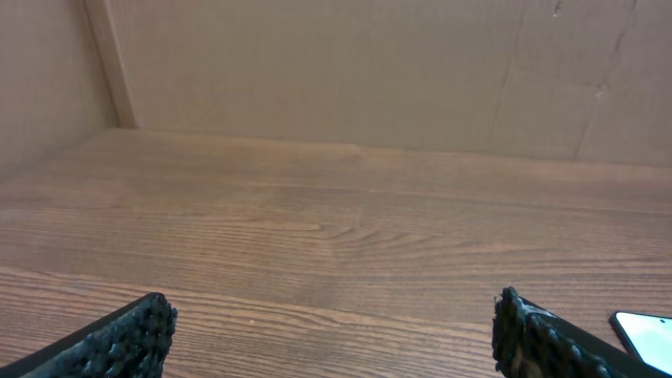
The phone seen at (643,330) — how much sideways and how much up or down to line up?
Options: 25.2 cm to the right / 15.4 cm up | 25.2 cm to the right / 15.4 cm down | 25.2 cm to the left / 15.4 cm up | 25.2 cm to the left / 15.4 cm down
25.2 cm to the right / 15.4 cm down
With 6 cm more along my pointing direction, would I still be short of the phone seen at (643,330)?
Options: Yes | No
Yes
